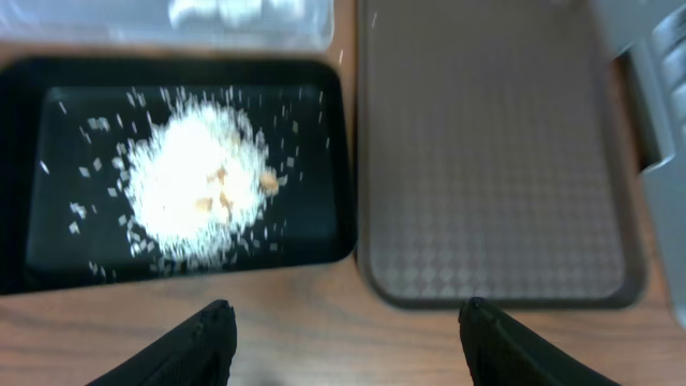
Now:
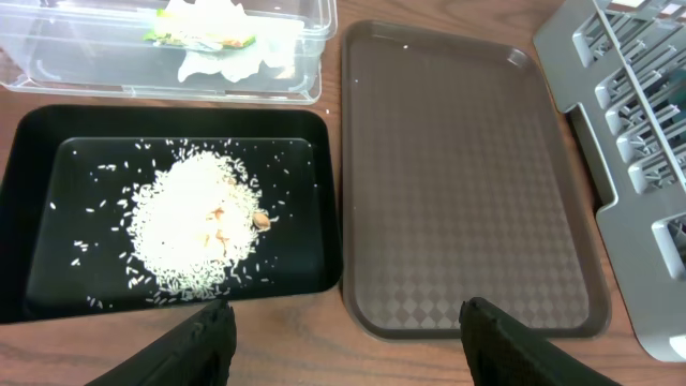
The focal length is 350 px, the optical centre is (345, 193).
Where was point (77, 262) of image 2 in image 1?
[75, 226]
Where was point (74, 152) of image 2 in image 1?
[60, 104]
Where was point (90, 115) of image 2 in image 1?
[73, 63]
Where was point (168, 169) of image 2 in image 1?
[165, 123]
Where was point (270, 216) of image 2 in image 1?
[278, 174]
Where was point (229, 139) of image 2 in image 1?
[231, 87]
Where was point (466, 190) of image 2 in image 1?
[496, 147]
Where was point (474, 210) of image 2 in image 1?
[503, 170]
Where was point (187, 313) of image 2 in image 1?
[192, 281]
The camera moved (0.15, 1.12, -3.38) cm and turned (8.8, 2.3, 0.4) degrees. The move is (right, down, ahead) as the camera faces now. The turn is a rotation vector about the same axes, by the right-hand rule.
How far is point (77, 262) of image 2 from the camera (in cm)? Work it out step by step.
In image 1: (75, 226)
Lens distortion: small
Without the rotation = (75, 226) rotated by (-8.8, -2.3, -0.4) degrees = (44, 286)
Shift in x = 44 - 77 = -33 px
Pixels from centre = 44 - 345 = -301 px
Depth = (focal length * move right - pixels from centre * move ahead) / shift = (350 * 0.15 - (-301) * (-3.38)) / (-33) = (52.5 - 1017.38) / (-33) = -964.88 / (-33) = 29.2 cm
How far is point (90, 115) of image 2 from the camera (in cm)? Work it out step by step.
In image 1: (73, 63)
Lens distortion: small
Without the rotation = (73, 63) rotated by (-8.8, -2.3, -0.4) degrees = (62, 120)
Shift in x = 62 - 90 = -28 px
Pixels from centre = 62 - 345 = -283 px
Depth = (focal length * move right - pixels from centre * move ahead) / shift = (350 * 0.15 - (-283) * (-3.38)) / (-28) = (52.5 - 956.54) / (-28) = -904.04 / (-28) = 32.3 cm
